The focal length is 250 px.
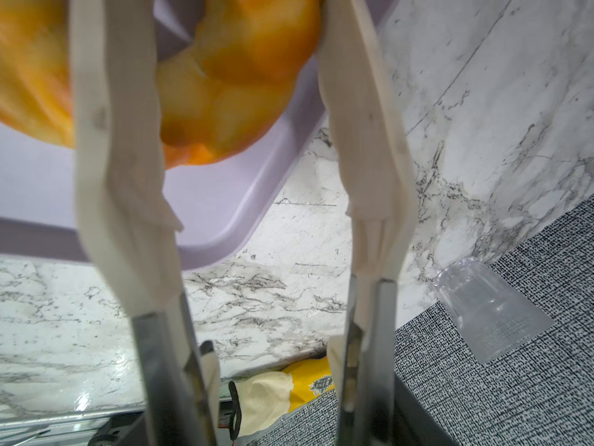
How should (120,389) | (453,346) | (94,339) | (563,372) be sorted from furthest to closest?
1. (453,346)
2. (563,372)
3. (120,389)
4. (94,339)

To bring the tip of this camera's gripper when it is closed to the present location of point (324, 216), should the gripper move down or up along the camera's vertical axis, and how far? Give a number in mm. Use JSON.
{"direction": "up", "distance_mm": 52}

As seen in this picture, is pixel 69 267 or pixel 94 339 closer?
pixel 69 267

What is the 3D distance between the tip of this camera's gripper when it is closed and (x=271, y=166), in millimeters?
81

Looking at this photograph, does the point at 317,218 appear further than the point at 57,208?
Yes

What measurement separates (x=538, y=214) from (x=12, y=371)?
518 mm

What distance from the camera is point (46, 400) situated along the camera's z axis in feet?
0.661

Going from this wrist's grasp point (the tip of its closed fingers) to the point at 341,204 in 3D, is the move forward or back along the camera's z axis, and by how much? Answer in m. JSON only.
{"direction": "forward", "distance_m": 0.076}

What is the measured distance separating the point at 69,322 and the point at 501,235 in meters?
0.427

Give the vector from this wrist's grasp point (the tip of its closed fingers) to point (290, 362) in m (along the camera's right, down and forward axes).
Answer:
(-0.005, 0.129, 0.250)

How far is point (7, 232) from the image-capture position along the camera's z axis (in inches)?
3.91

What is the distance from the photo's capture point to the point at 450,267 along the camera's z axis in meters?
0.318

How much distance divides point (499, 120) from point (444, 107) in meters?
0.057

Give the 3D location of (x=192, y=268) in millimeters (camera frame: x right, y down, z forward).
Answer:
(-60, 24, 140)

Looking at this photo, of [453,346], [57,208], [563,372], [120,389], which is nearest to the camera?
[57,208]

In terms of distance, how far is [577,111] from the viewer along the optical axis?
19.9cm

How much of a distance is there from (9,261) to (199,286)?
9.5cm

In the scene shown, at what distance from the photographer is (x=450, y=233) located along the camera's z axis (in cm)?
26.0

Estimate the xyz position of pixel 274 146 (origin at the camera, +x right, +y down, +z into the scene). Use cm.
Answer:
(-1.1, -3.5, 12.1)

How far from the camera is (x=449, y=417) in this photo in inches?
16.10

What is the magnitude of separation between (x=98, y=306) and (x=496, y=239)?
404 mm

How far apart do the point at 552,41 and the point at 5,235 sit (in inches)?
11.43

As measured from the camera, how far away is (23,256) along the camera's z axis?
0.100 meters

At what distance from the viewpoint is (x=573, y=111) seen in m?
0.197

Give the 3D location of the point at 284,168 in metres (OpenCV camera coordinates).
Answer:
(-0.007, -0.025, 0.122)

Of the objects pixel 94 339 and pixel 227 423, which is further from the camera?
pixel 227 423

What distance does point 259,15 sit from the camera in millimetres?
63
